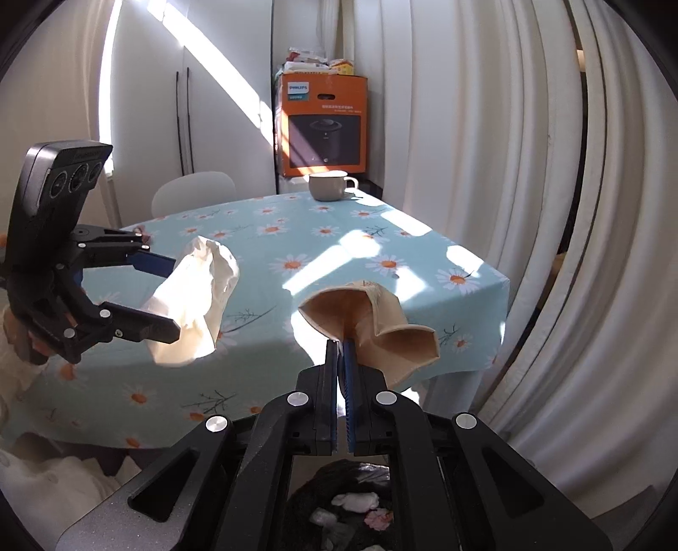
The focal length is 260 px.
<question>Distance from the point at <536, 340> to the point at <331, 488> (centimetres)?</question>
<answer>61.4cm</answer>
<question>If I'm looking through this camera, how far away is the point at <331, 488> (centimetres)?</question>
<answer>35.0cm</answer>
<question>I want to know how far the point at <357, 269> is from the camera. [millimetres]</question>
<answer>344mm</answer>
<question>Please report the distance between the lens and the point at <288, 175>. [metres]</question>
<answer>1.169m</answer>
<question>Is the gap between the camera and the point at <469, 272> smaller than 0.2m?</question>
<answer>no</answer>
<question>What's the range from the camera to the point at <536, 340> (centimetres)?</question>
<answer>53.0cm</answer>
